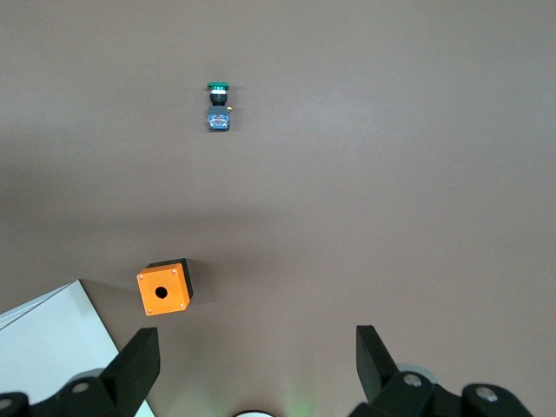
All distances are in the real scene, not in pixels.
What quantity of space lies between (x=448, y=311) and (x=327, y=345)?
254mm

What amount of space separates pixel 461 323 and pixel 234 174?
54.5 cm

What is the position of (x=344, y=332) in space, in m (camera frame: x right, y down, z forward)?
(0.130, 0.247, 0.676)

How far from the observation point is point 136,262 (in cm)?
64.4

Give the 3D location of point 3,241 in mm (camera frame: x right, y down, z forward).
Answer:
(-523, 61, 631)

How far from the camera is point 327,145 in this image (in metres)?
0.613

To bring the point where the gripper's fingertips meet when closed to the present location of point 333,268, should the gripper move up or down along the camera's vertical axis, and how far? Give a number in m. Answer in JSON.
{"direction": "down", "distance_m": 0.053}

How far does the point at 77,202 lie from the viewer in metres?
0.623

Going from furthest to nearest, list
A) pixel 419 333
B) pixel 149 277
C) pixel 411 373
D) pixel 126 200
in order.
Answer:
pixel 419 333 → pixel 126 200 → pixel 149 277 → pixel 411 373

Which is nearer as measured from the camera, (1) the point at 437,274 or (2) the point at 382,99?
(2) the point at 382,99

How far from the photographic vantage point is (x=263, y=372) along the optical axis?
0.688m

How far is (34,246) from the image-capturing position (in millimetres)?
634

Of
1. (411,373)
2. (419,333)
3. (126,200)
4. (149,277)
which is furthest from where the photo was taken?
(419,333)

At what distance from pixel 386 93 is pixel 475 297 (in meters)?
0.439

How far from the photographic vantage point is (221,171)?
61.8 cm

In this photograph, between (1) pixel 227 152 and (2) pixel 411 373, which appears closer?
(2) pixel 411 373

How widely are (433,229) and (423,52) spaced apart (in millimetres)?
323

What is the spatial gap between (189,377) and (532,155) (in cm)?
79.7

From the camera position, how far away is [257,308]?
66.4cm

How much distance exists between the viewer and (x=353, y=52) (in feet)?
1.925

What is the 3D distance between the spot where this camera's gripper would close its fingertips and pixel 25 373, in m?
0.471

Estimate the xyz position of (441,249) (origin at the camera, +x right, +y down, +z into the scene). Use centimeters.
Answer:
(31.4, 7.7, 65.0)

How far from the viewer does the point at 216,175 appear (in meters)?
0.619

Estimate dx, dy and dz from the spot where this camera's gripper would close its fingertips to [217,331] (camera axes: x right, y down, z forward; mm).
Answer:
(-114, 184, 507)

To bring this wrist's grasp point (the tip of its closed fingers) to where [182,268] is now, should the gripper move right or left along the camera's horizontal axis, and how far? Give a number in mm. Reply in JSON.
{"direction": "left", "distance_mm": 168}

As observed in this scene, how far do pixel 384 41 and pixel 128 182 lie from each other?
20.65 inches
